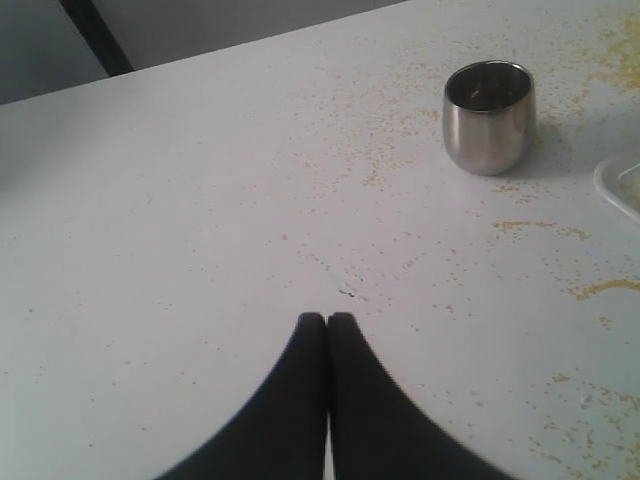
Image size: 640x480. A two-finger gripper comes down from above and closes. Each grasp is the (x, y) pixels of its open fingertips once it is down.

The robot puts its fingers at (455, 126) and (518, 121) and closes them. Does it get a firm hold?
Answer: No

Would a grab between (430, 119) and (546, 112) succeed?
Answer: Yes

